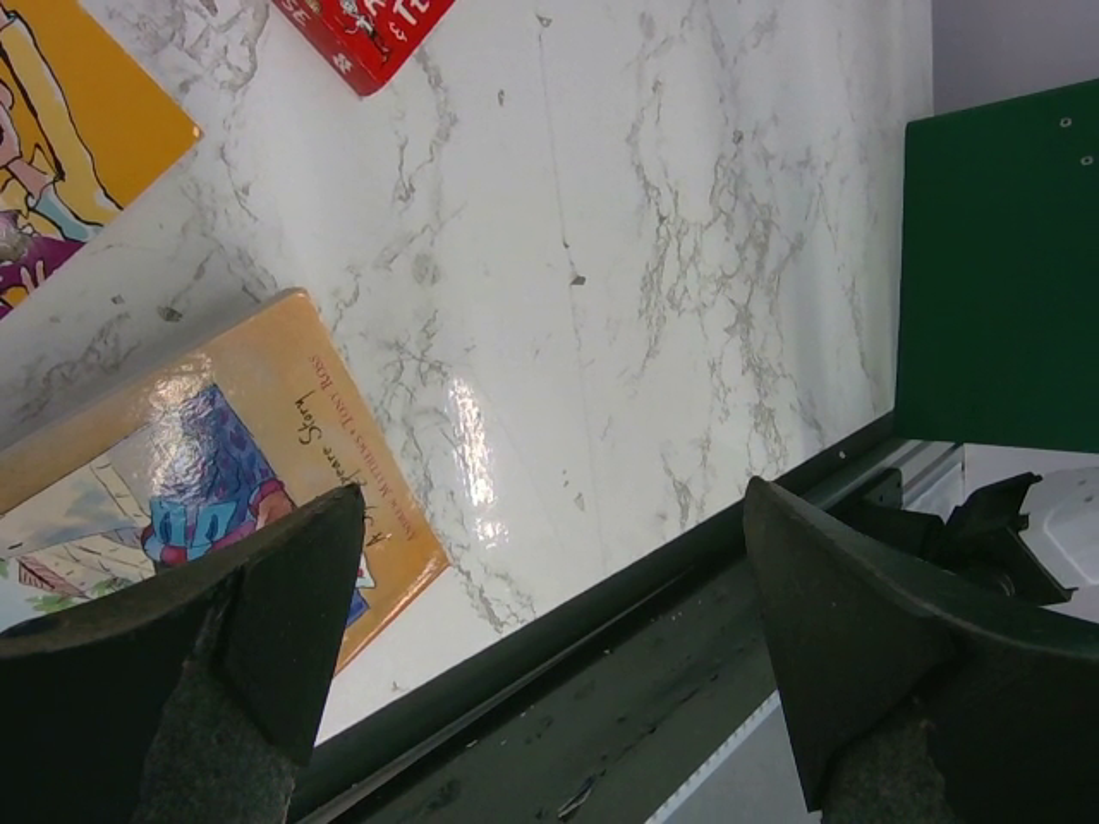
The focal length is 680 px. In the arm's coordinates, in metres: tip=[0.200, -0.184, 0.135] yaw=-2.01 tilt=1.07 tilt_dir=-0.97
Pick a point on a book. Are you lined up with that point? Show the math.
Book: pixel (230, 436)
Where the gripper would land if lowered straight down: (333, 463)
Gap right in the image ≈ -0.034 m
Gap up in the image ≈ 0.011 m
Image right, in the arm's axes = (cos(yaw), sin(yaw)) = (cos(-2.01), sin(-2.01)) = (-0.425, -0.905)
Image up, in the arm's axes = (-sin(yaw), cos(yaw)) = (0.905, -0.425)
Move = gap right × image right + gap up × image up = -0.034 × (-0.425, -0.905) + 0.011 × (0.905, -0.425) = (0.024, 0.026) m
Goal = tip + move = (0.200, -0.184) + (0.024, 0.026) = (0.224, -0.158) m
Distance to move = √(0.024² + 0.026²) = 0.035 m
Lined up (within 0.02 m)? 0.035 ≥ 0.02, so no
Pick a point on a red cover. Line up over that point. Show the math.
Red cover: pixel (368, 38)
Where the gripper would land if lowered straight down: (333, 463)
Gap right in the image ≈ 0.009 m
Gap up in the image ≈ 0.146 m
Image right, in the arm's axes = (cos(yaw), sin(yaw)) = (cos(-2.01), sin(-2.01)) = (-0.425, -0.905)
Image up, in the arm's axes = (-sin(yaw), cos(yaw)) = (0.905, -0.425)
Move = gap right × image right + gap up × image up = 0.009 × (-0.425, -0.905) + 0.146 × (0.905, -0.425) = (0.128, -0.070) m
Goal = tip + move = (0.200, -0.184) + (0.128, -0.070) = (0.328, -0.254) m
Distance to move = √(0.128² + (-0.070)²) = 0.146 m
Lined up to begin with (within 0.02 m)? 0.146 ≥ 0.02, so no
